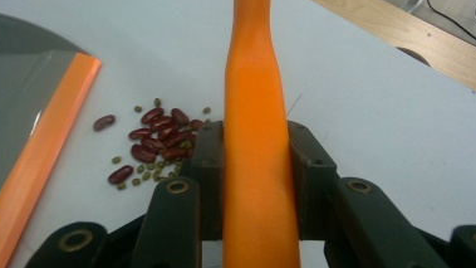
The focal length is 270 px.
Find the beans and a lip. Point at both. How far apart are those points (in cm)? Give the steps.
Beans: pixel (156, 145), depth ≈ 17.3 cm
Lip: pixel (38, 160), depth ≈ 15.7 cm
Gap in the image plane ≈ 6.5 cm
Depth gap = 17.3 − 15.7 = 1.6 cm
Distance = √(gap in the image plane² + depth gap²) = √(6.5² + 1.6²) = 6.7 cm
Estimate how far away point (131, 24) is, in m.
0.229
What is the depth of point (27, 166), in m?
0.154
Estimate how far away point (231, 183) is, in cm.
8.3
